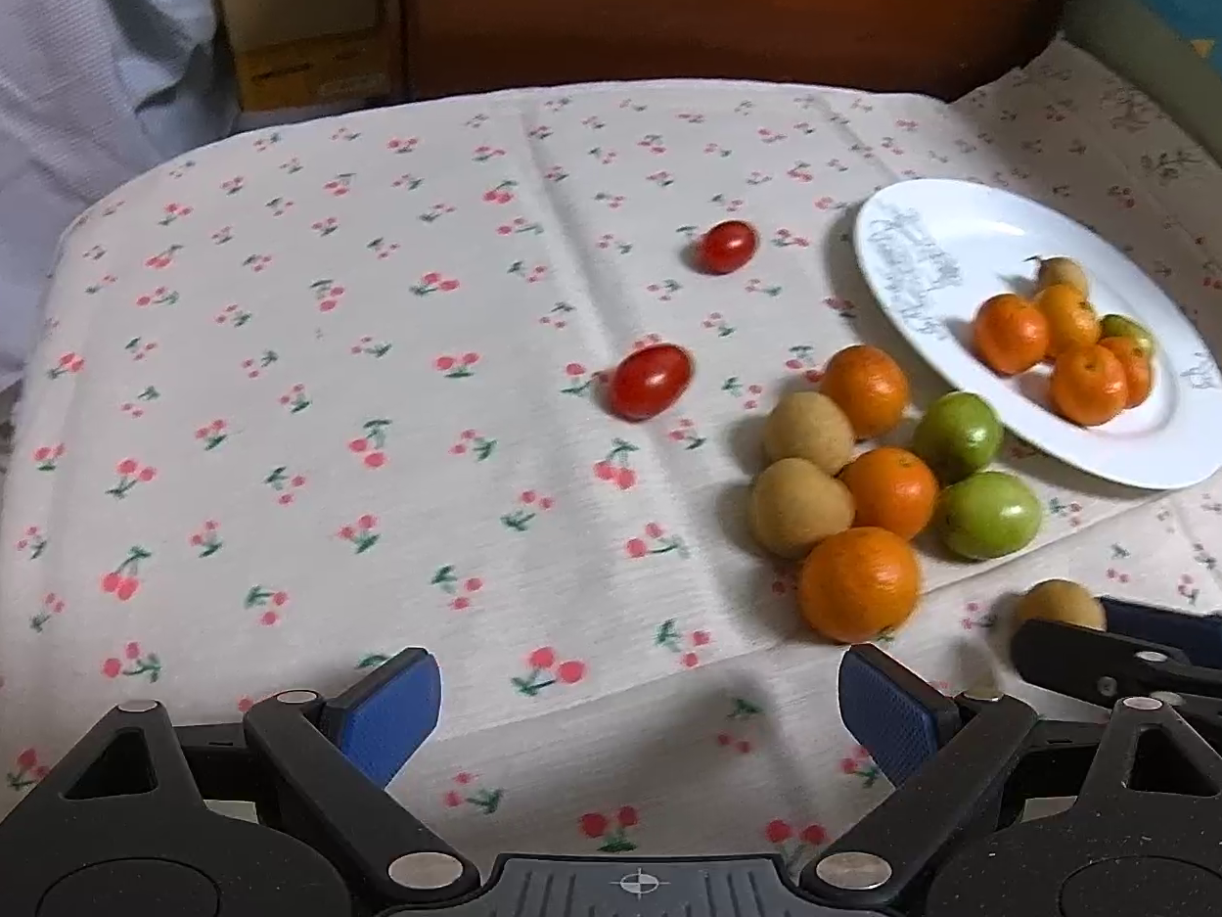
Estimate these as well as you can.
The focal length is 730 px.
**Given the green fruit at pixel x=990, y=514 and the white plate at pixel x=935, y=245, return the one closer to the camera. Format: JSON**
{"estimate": "green fruit"}

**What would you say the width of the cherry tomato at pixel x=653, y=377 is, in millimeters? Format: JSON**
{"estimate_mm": 20}

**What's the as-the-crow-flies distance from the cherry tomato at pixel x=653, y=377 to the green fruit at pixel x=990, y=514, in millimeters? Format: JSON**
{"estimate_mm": 114}

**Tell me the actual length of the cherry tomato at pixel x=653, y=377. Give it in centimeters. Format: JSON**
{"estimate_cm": 3.1}

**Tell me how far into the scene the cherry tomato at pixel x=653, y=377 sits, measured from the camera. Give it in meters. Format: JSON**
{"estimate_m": 0.227}

